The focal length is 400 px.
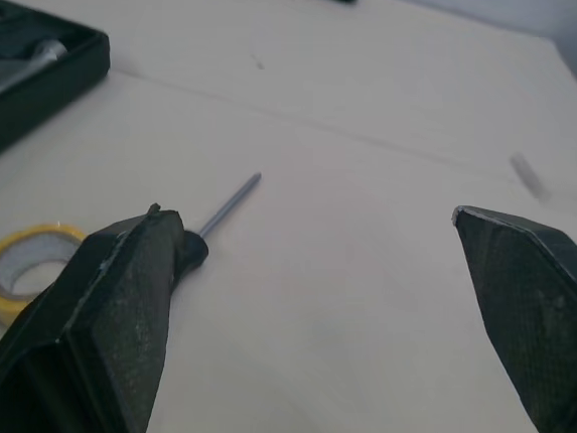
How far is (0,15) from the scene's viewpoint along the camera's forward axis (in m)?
0.302

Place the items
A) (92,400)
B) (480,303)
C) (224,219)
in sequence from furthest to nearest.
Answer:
(224,219)
(480,303)
(92,400)

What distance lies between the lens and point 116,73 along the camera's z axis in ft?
1.119

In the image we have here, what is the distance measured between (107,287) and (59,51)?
30.7cm

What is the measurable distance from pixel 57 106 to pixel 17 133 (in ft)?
0.133

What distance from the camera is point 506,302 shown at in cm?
7.8

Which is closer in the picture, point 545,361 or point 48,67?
point 545,361

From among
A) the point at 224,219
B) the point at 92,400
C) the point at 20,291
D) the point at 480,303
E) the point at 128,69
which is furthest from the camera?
the point at 128,69

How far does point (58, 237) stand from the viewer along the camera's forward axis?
204mm

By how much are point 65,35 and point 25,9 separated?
33 millimetres

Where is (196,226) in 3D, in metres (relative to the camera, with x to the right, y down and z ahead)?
(-0.056, 0.006, 0.242)

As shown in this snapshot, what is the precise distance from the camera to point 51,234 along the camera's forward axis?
7.93 inches

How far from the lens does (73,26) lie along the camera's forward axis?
306 millimetres

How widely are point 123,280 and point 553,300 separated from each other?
0.224ft

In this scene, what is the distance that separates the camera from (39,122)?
275mm

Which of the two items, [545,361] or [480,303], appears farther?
[480,303]

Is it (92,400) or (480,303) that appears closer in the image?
(92,400)

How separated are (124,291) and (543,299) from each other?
68mm

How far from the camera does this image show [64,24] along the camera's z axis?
30.5cm

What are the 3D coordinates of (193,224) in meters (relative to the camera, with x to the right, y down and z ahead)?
(-0.058, 0.004, 0.242)

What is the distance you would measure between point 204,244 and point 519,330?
16.7 centimetres

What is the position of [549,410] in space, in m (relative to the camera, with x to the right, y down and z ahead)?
(0.042, 0.031, 0.066)

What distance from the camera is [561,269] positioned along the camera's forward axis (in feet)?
0.208
